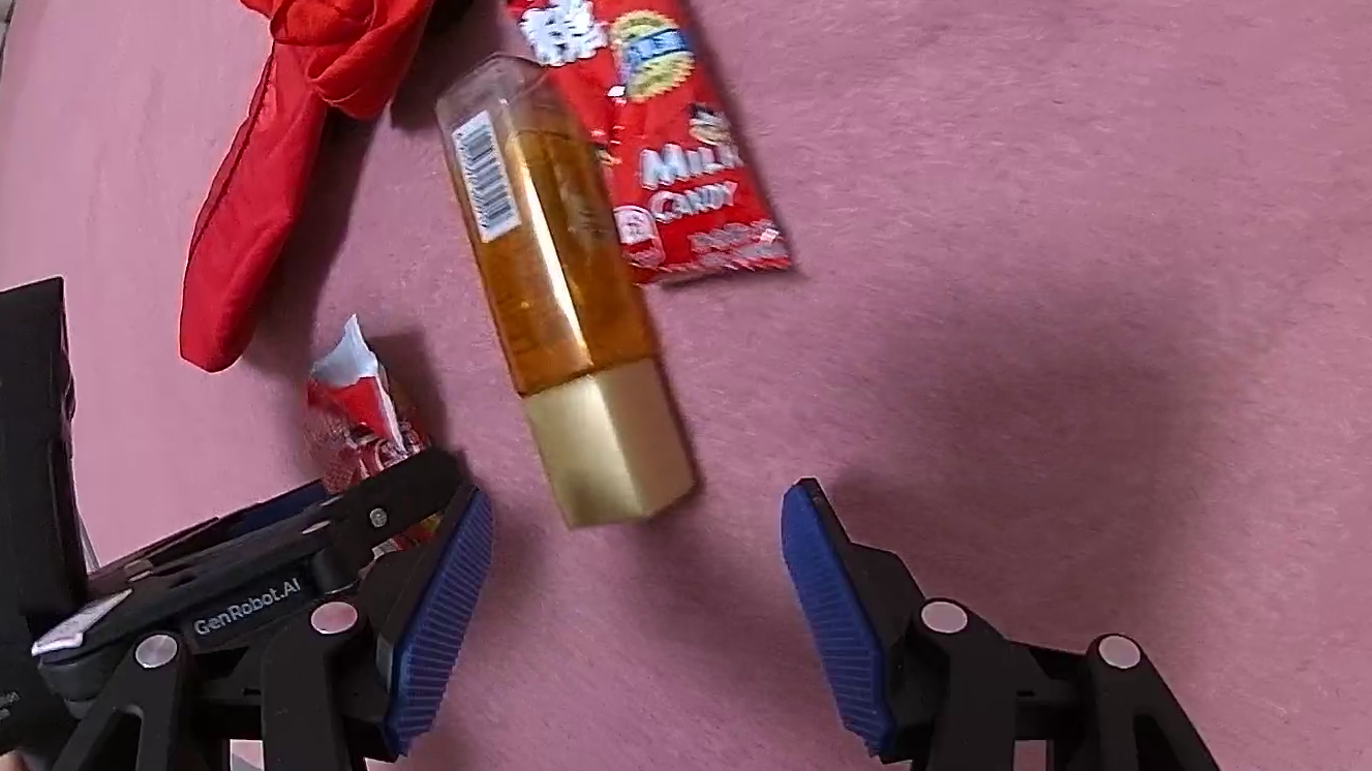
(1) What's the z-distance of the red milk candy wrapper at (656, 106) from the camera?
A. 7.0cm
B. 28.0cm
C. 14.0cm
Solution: C
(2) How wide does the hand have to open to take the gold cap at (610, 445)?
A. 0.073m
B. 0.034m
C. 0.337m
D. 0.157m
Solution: B
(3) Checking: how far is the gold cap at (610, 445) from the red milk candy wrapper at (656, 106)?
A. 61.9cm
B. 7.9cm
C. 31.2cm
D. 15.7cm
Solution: B
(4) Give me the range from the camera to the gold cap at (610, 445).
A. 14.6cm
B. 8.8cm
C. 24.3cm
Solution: A
